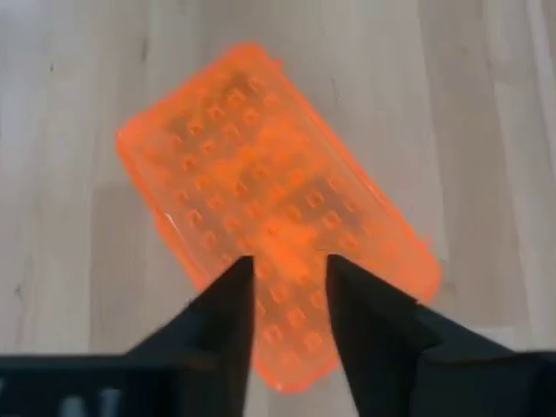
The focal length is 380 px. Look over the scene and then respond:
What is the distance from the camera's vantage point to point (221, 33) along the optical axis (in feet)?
1.076

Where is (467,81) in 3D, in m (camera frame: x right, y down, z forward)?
(0.151, -0.101, 0.307)

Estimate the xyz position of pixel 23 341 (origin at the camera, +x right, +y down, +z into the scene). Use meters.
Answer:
(-0.209, 0.109, 0.293)

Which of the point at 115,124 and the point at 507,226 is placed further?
the point at 115,124

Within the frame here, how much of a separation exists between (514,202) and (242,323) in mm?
285

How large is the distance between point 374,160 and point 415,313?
0.241m

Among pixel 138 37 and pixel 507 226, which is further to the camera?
pixel 138 37

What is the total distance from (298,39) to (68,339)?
314 millimetres

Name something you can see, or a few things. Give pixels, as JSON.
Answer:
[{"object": "lid", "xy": [257, 197]}]

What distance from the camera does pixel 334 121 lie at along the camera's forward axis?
0.307 meters

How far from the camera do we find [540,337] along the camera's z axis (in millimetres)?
273

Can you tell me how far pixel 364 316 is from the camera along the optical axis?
77 mm

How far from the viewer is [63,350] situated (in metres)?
0.290

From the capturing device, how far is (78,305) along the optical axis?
0.295 metres

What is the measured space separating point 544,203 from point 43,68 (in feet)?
1.434

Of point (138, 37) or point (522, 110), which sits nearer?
point (522, 110)

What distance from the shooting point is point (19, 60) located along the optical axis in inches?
13.26

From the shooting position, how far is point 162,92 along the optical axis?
0.322 metres
